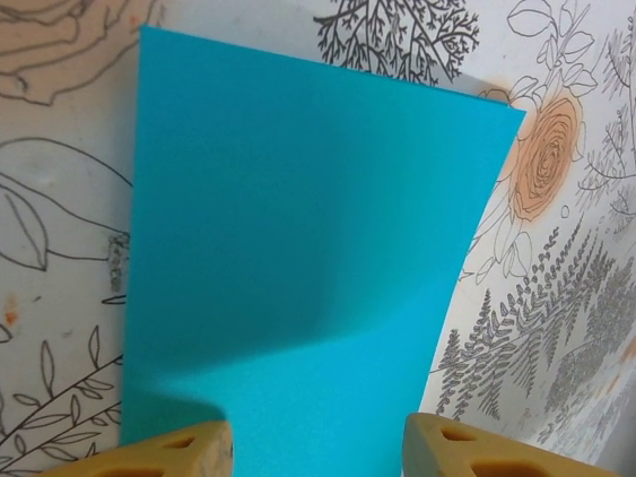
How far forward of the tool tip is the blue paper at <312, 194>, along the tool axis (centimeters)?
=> ~1.0 cm
